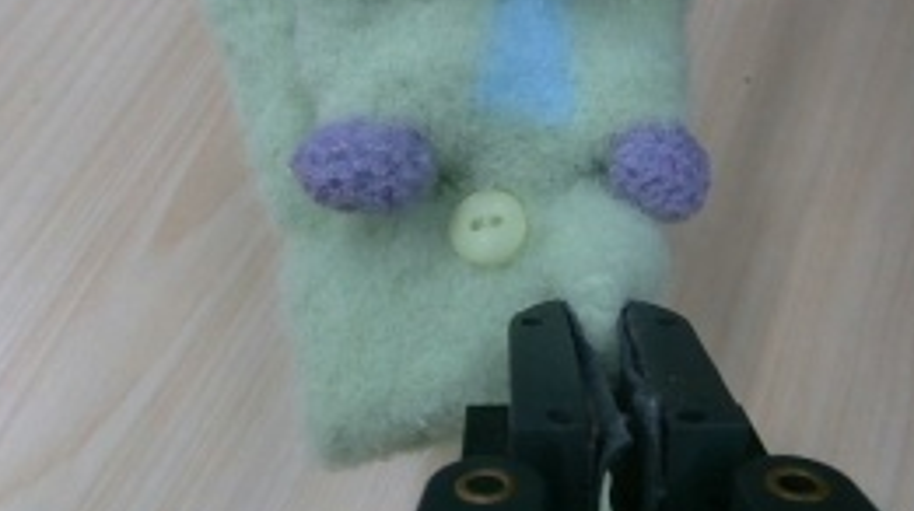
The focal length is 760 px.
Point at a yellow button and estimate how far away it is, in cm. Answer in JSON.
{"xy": [488, 225], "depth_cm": 9.6}
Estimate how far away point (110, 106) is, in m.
0.217
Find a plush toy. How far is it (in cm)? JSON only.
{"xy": [457, 61], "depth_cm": 11.1}
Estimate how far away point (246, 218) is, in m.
0.197
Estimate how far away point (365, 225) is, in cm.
9.8
